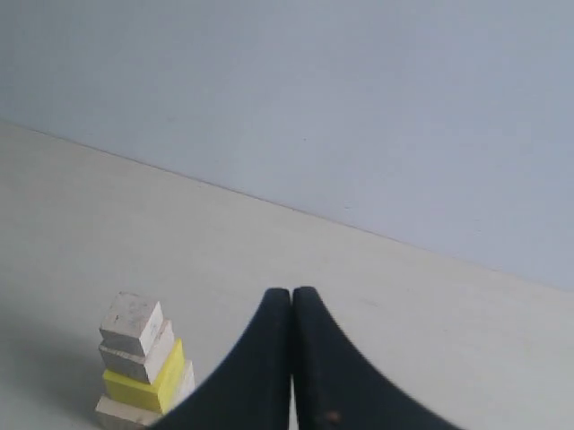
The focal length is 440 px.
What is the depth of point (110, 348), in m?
0.423
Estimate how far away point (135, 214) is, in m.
0.792
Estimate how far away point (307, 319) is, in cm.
9.7
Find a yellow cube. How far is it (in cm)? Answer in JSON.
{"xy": [154, 396], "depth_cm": 45.4}
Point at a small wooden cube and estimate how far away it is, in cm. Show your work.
Location: (130, 326)
Opposite edges: (124, 351), (139, 296)
Span in the image = √((139 - 124)² + (351 - 296)²) = 57 px
Physical span ≈ 5.2 cm
Depth = focal length × physical span / span in the image = 440 × 5.2 / 57 = 40.1 cm
